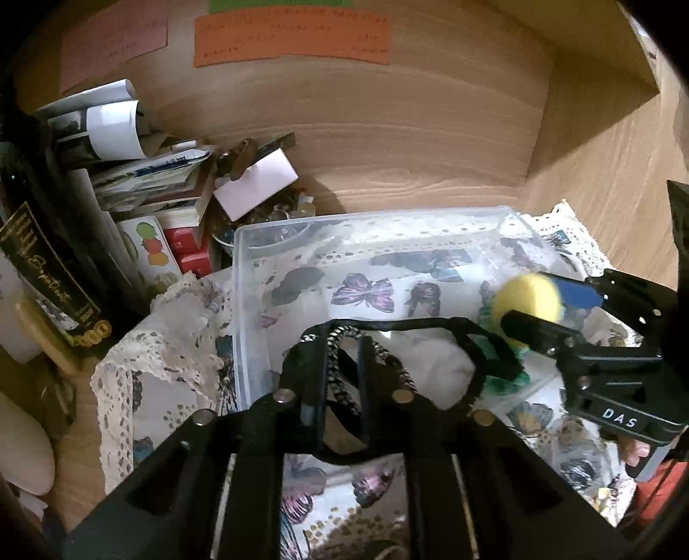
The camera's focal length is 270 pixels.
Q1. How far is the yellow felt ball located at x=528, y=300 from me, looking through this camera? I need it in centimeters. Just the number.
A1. 13.6

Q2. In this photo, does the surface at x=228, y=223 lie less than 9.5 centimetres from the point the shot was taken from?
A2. No

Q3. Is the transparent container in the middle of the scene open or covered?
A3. Open at the top

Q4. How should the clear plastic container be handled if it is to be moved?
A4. Hold it by its rigid sides and keep it level so that its contents do not spill out.

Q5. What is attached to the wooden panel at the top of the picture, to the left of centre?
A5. Colored paper notes with writing

